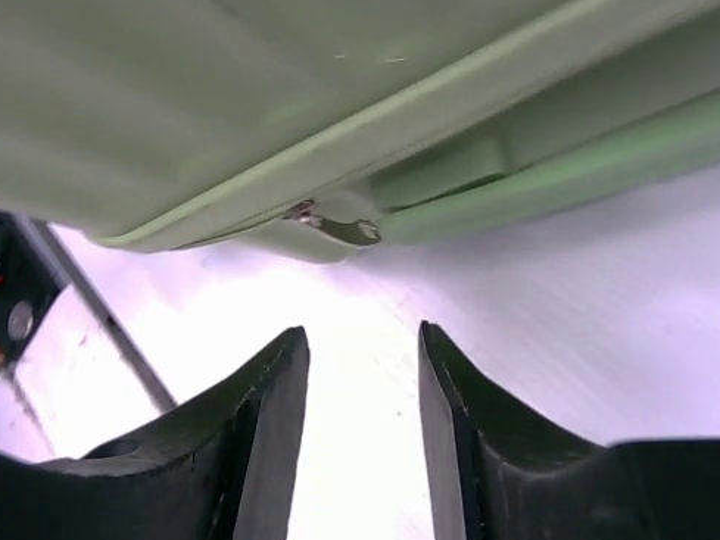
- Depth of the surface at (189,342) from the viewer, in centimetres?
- about 35.7 cm
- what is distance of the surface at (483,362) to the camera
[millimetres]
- about 256 mm
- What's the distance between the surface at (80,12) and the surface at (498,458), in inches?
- about 3.9 in
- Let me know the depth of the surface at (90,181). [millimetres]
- about 153 mm
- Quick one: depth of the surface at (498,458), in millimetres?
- about 64 mm
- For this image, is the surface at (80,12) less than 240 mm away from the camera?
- yes
